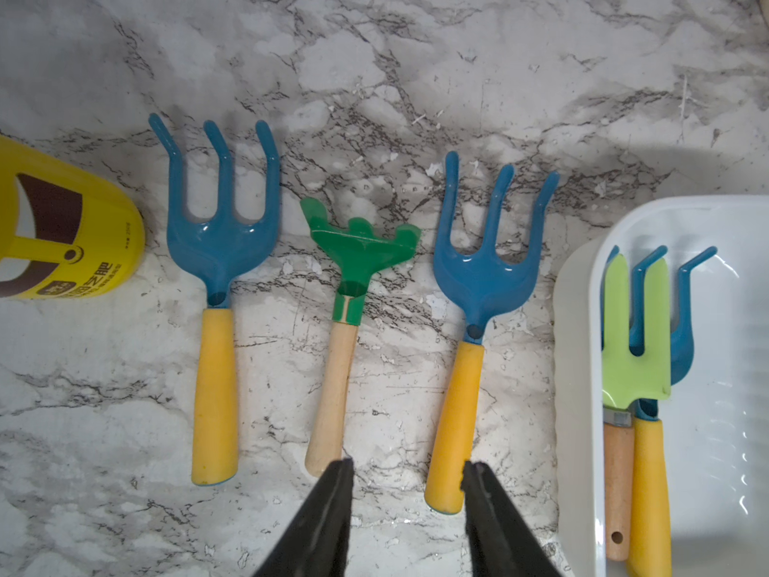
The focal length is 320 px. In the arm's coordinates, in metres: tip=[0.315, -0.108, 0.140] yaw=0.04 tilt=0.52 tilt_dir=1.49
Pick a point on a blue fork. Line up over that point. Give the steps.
Blue fork: at (217, 249)
Going straight down, the gripper lands at: (392, 380)
Offset right in the picture: about -0.116 m
Offset up in the picture: about 0.084 m
Picture right, in the arm's axes = (cos(yaw), sin(yaw)) = (cos(0.04), sin(0.04)) = (0.999, 0.040)
Picture up, in the arm's axes = (-sin(yaw), cos(yaw)) = (-0.040, 0.999)
Move = offset right * picture right + offset up * picture up = -0.116 * (0.999, 0.040) + 0.084 * (-0.040, 0.999) = (-0.119, 0.079) m
Goal = tip + move = (0.315, -0.108) + (-0.119, 0.079) = (0.196, -0.029) m
Length of the move = sqrt((-0.119)^2 + 0.079^2) = 0.143 m
Lined up before the move (within 0.02 m)? 0.143 >= 0.02, so no
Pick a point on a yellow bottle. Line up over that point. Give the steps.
Yellow bottle: at (42, 229)
Going straight down, the gripper lands at: (392, 380)
Offset right in the picture: about -0.164 m
Offset up in the picture: about 0.081 m
Picture right, in the arm's axes = (cos(yaw), sin(yaw)) = (cos(0.04), sin(0.04)) = (0.999, 0.040)
Picture up, in the arm's axes = (-sin(yaw), cos(yaw)) = (-0.040, 0.999)
Move = offset right * picture right + offset up * picture up = -0.164 * (0.999, 0.040) + 0.081 * (-0.040, 0.999) = (-0.167, 0.074) m
Goal = tip + move = (0.315, -0.108) + (-0.167, 0.074) = (0.148, -0.034) m
Length of the move = sqrt((-0.167)^2 + 0.074^2) = 0.183 m
Lined up before the move (within 0.02 m)? 0.183 >= 0.02, so no
